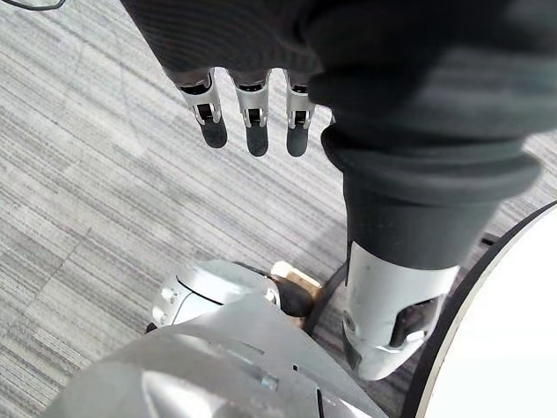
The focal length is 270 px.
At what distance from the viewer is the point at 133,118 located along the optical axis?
586 millimetres

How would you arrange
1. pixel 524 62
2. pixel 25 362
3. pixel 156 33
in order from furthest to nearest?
pixel 25 362, pixel 156 33, pixel 524 62

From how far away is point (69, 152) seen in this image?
56.0 centimetres

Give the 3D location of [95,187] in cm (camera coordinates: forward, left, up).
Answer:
(55.0, 37.2, 4.4)

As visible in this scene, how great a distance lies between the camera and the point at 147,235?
536 millimetres

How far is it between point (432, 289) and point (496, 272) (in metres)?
0.224

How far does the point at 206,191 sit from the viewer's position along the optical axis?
0.564 metres

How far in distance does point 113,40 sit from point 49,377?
704 millimetres

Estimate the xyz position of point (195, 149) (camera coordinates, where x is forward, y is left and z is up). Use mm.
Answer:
(582, 179, 129)

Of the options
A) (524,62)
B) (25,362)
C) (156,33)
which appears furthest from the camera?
(25,362)

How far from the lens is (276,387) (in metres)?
0.104

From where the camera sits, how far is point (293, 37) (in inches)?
2.48

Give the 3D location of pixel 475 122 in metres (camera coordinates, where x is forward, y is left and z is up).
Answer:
(0.043, -0.032, 0.014)

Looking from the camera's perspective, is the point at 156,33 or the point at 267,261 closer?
the point at 156,33

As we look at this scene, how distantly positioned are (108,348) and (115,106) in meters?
0.489

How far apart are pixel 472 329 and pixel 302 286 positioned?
0.344m

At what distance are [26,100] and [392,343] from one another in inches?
31.36

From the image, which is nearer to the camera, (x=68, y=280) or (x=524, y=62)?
(x=524, y=62)

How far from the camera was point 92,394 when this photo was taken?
79 millimetres

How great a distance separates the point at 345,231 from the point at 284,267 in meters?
0.154

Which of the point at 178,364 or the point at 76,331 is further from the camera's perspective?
the point at 76,331

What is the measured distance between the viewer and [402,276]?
66 mm

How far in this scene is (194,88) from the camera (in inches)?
5.39
